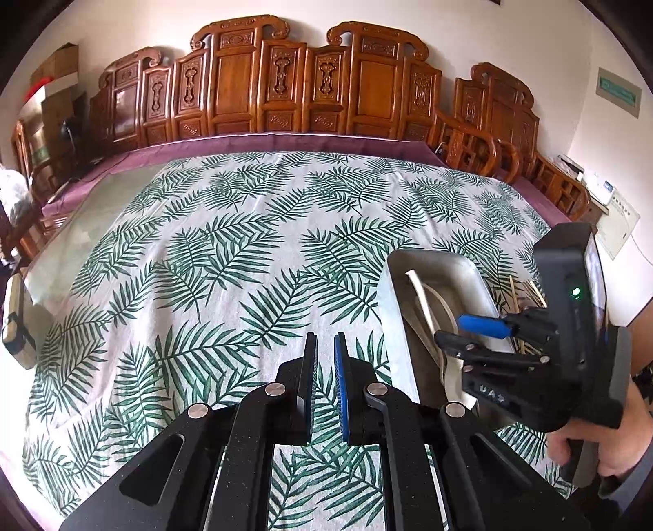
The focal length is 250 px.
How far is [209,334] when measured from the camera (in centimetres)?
24.2

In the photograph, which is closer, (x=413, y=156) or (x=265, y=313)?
(x=265, y=313)

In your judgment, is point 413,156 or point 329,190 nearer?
point 329,190

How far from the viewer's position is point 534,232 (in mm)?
473

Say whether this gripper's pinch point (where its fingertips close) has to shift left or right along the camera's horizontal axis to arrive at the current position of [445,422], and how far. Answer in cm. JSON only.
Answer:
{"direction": "right", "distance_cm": 3.7}

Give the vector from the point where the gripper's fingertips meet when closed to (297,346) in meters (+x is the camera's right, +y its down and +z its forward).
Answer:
(-0.028, 0.034, 0.115)

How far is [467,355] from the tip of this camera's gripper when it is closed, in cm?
10.6

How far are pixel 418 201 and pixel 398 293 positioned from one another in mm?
257

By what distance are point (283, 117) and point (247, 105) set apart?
0.200m

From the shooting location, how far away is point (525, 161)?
44.15 inches

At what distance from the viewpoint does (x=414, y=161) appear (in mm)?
924

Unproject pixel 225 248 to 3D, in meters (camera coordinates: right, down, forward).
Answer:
(-0.140, -0.041, 0.328)

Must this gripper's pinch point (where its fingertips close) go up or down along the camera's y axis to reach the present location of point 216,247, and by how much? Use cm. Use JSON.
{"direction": "up", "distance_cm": 7.8}

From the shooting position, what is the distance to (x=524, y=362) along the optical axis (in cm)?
11.2

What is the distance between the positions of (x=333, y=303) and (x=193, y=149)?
104.2 centimetres

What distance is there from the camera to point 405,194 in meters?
0.481

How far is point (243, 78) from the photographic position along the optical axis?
0.893 meters

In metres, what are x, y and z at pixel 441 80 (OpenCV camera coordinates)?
(0.627, -1.070, 0.938)

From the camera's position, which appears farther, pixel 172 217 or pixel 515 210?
pixel 515 210

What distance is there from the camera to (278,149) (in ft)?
2.876

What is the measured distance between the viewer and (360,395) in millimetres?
80

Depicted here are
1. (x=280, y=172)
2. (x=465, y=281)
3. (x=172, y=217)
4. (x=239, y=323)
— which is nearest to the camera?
(x=239, y=323)

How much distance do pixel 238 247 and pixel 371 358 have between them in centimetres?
22.6

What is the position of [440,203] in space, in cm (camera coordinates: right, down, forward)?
(24.1, -15.8, 47.7)

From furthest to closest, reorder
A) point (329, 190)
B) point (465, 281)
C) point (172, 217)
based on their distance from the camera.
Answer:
point (329, 190) → point (172, 217) → point (465, 281)

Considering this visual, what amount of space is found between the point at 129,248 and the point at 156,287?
122 millimetres

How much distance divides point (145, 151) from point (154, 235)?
3.455 ft
